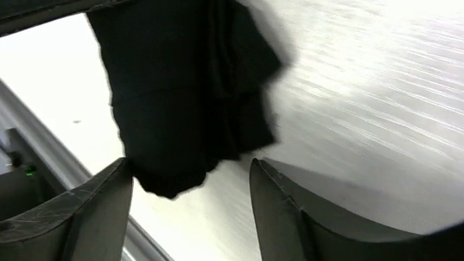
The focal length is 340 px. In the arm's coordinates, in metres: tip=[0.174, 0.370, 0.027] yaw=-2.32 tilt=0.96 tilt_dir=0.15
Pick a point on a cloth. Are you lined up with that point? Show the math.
Cloth: at (188, 60)
Going straight down, the gripper lands at: (185, 160)
Gap right in the picture ≈ 0.002 m
Gap up in the picture ≈ 0.044 m
Picture right, in the arm's axes = (cos(yaw), sin(yaw)) = (cos(-2.32), sin(-2.32)) = (-0.681, -0.732)
Picture up, in the arm's axes = (-sin(yaw), cos(yaw)) = (0.732, -0.681)
Move = gap right × picture right + gap up × picture up = 0.002 × (-0.681, -0.732) + 0.044 × (0.732, -0.681) = (0.031, -0.031) m
Target = tip + move = (0.174, 0.370) + (0.031, -0.031) = (0.205, 0.339) m
Distance to move = √(0.031² + (-0.031)²) = 0.044 m
Lined up (within 0.02 m)? 0.044 ≥ 0.02, so no
